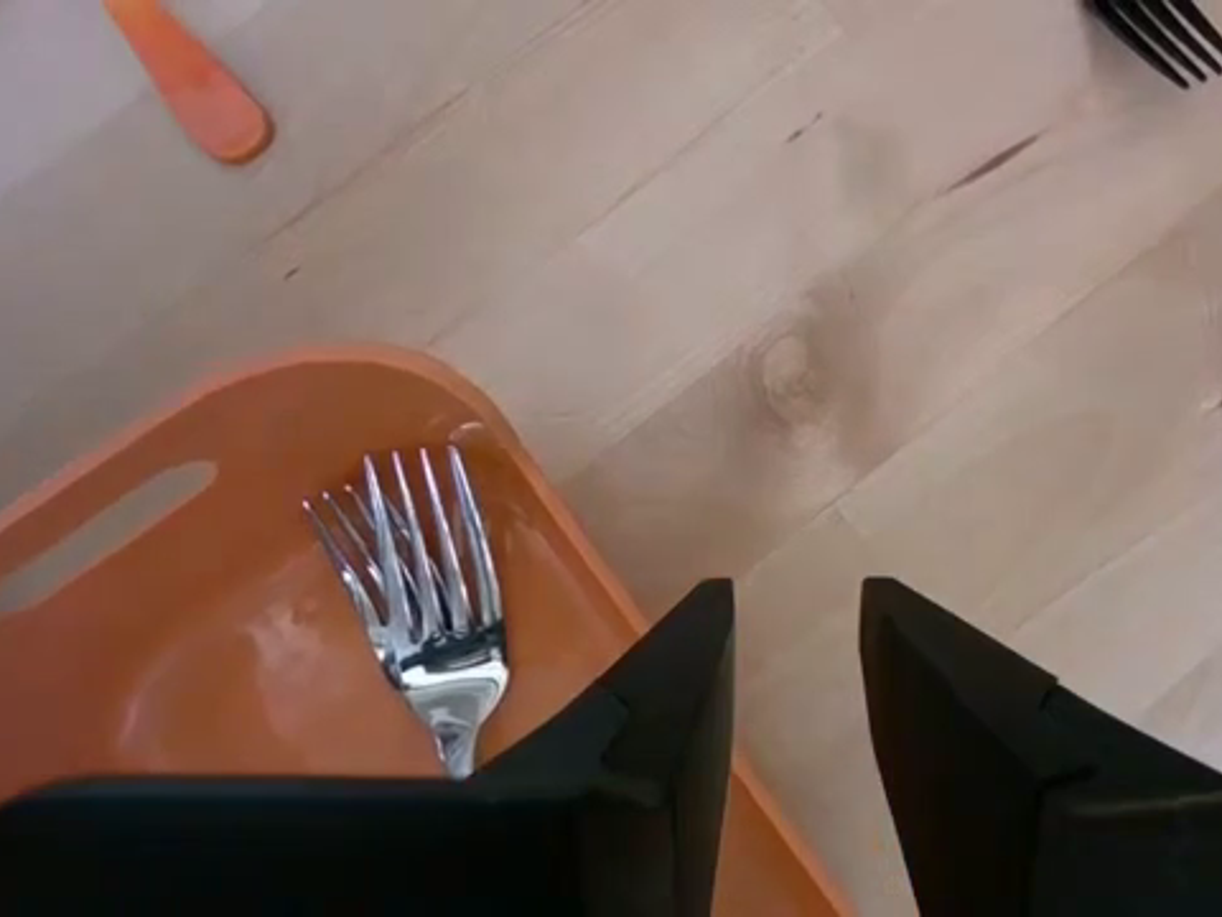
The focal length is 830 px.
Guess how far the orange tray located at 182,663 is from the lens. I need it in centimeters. Depth: 19.9 centimeters.
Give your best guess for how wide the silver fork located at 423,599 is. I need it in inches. About 1.3 inches across.
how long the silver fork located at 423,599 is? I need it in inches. I'd put the silver fork located at 423,599 at 2.7 inches.
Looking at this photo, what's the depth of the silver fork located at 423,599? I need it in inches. It's 7.8 inches away.
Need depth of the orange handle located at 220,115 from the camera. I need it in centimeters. I'd say 20.6 centimeters.
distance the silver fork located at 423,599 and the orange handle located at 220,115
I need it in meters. approx 0.133 meters
